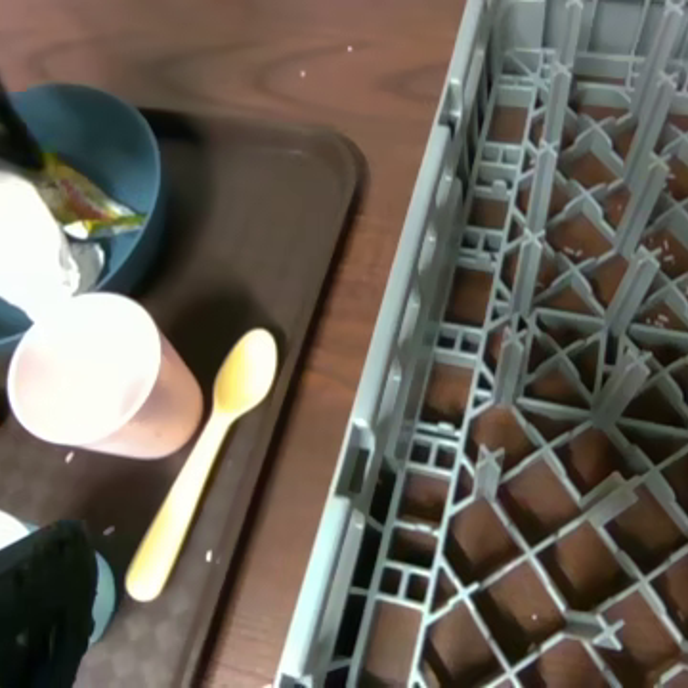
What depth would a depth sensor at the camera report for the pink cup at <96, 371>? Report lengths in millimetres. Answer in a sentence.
Seen from the camera, the pink cup at <96, 371> lies at a depth of 315 mm.

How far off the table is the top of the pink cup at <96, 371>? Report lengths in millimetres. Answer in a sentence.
Measured up from the table, the highest point of the pink cup at <96, 371> is at 84 mm.

